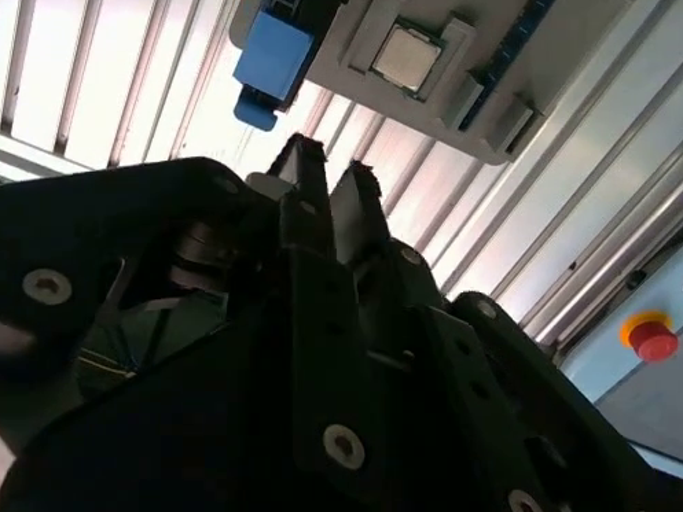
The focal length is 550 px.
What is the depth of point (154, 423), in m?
0.064
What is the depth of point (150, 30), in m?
0.353
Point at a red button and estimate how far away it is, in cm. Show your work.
Pixel: (654, 342)
Endpoints: (636, 326), (669, 358)
Size in pixels = √((669 - 636)² + (358 - 326)²) = 46 px
Real size ≈ 3.2 cm
Distance = focal length × real size / size in pixels = 550 × 3.2 / 46 = 38.3 cm
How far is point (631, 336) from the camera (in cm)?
40.1
